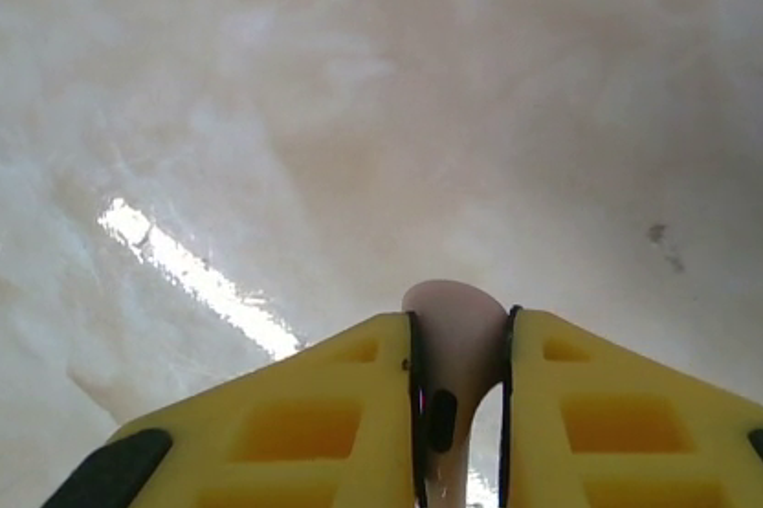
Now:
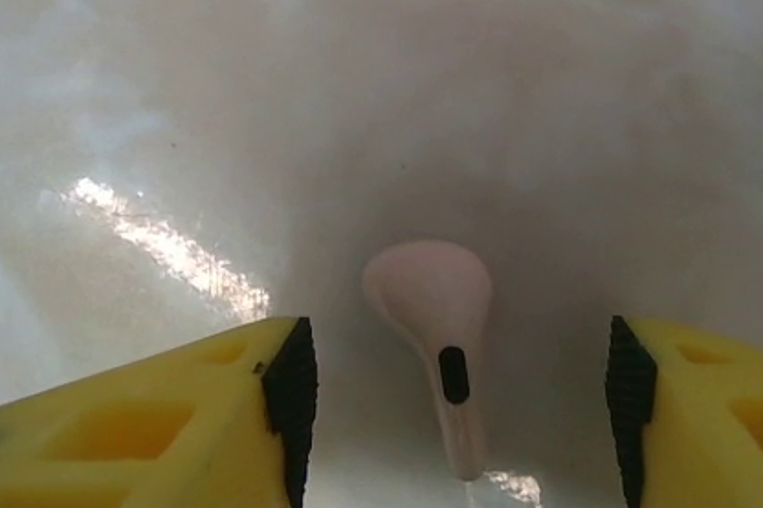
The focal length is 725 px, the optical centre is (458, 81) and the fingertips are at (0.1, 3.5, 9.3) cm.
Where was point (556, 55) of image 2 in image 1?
[630, 42]
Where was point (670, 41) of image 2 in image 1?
[695, 36]
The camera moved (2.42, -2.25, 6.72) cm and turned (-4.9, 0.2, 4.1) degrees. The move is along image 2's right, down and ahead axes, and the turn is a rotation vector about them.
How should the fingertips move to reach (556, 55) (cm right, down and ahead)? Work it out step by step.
Match in image 1: (630, 42)
Lens distortion: small
With the camera's turn undone = (630, 42) rotated by (4.9, -0.2, -4.1) degrees = (623, -33)
Disparity in y = -33 - 55 = -88 px
Pixels from centre = -33 - 81 = -114 px
Depth = (focal length * move down - pixels from centre * move ahead) / disparity = (725 * (-2.25) - (-114) * 6.72) / (-88) = (-1631.25 - (-766.08)) / (-88) = -865.17 / (-88) = 9.8 cm
Right of the camera = (x - centre x) * depth / focal length = (556 - 458) * 9.8 / 725 = 1.3 cm
Down from the camera = (y - centre y) * depth / focal length = (55 - 81) * 9.8 / 725 = -0.4 cm
From the fingertips = (right, down, depth) - fingertips = (1.3, -0.4, 9.8) - (0.1, 3.5, 9.3) = (1.2, -3.9, 0.5) cm
Between the fingers? no
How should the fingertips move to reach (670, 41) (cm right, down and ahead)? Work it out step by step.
Match in image 1: (695, 36)
Lens distortion: small
With the camera's turn undone = (695, 36) rotated by (4.9, -0.2, -4.1) degrees = (688, -44)
Disparity in y = -44 - 41 = -85 px
Pixels from centre = -44 - 81 = -125 px
Depth = (focal length * move down - pixels from centre * move ahead) / disparity = (725 * (-2.25) - (-125) * 6.72) / (-85) = (-1631.25 - (-840)) / (-85) = -791.25 / (-85) = 9.3 cm
Right of the camera = (x - centre x) * depth / focal length = (670 - 458) * 9.3 / 725 = 2.7 cm
Down from the camera = (y - centre y) * depth / focal length = (41 - 81) * 9.3 / 725 = -0.5 cm
From the fingertips = (right, down, depth) - fingertips = (2.7, -0.5, 9.3) - (0.1, 3.5, 9.3) = (2.6, -4.0, 0.0) cm
Between the fingers? no
